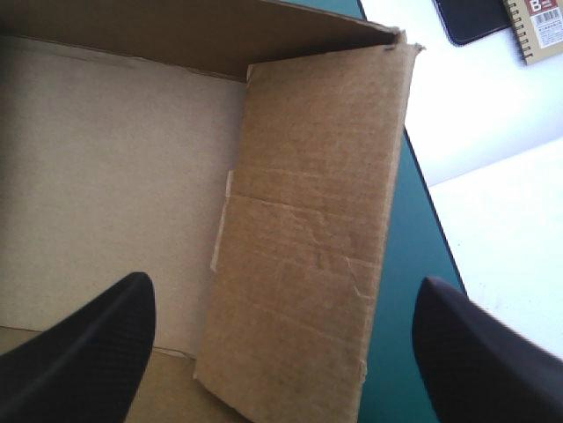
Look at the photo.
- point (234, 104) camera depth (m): 0.28
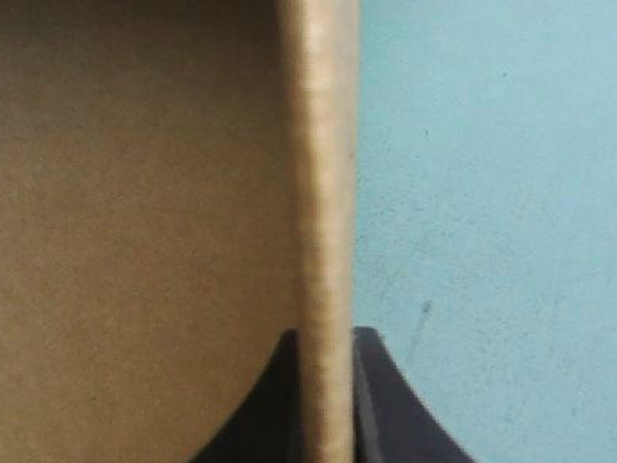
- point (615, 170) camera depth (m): 0.50
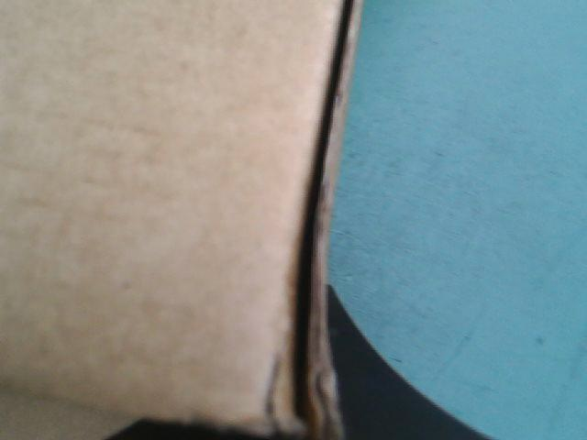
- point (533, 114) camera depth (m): 0.28
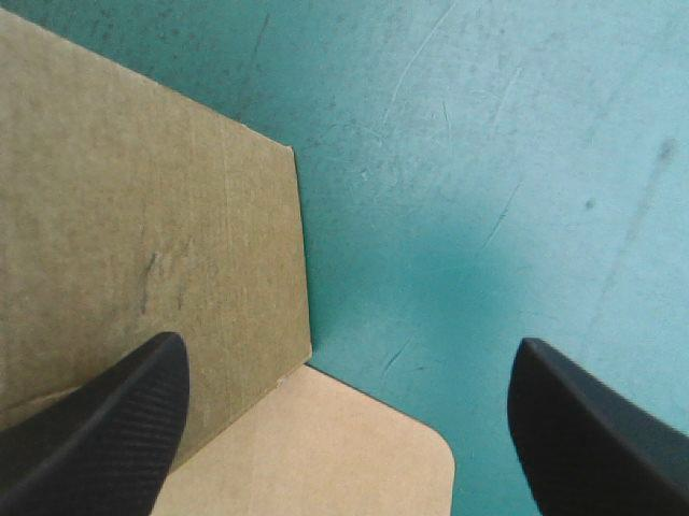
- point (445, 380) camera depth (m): 0.26
